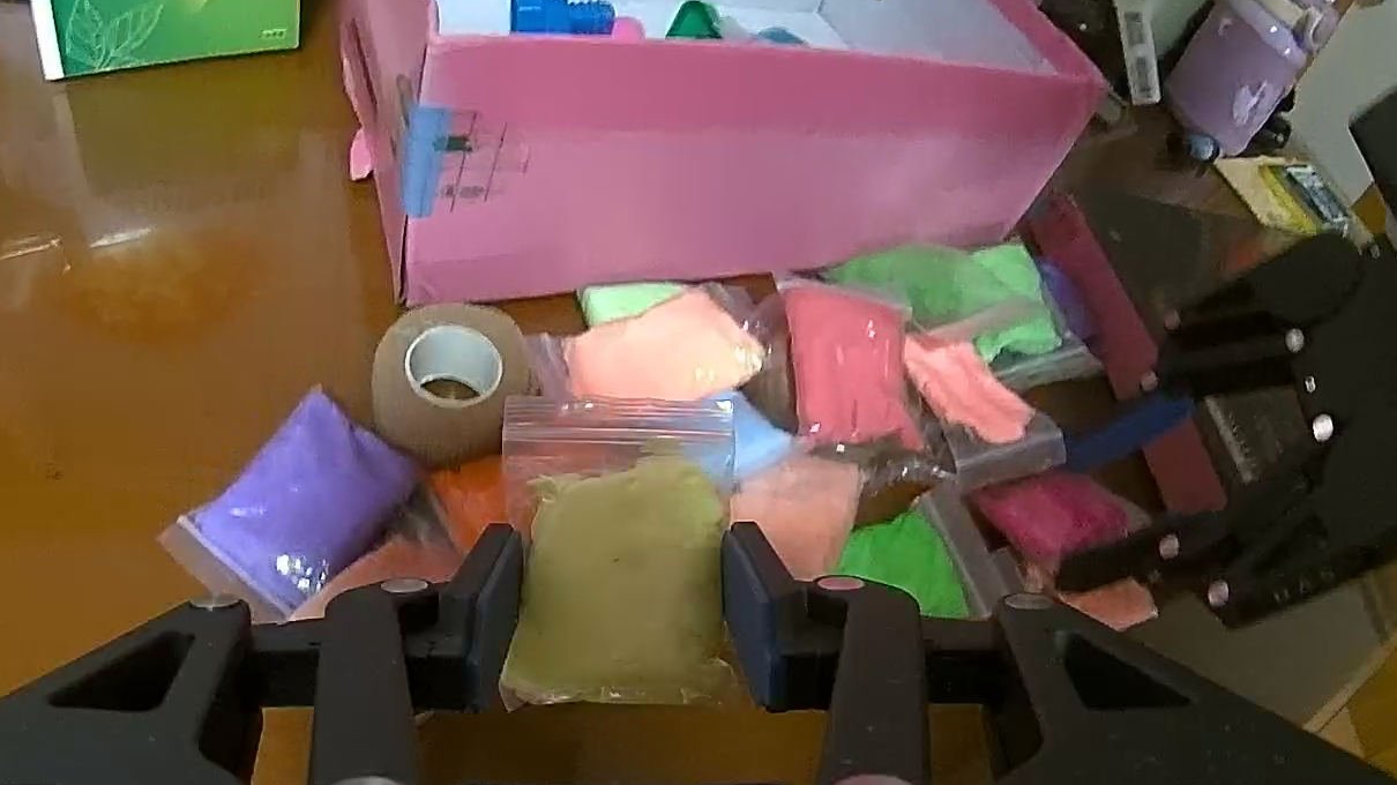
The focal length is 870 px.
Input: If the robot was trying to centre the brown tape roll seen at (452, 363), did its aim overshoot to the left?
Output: no
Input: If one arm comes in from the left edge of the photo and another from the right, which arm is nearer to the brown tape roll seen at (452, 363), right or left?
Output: left
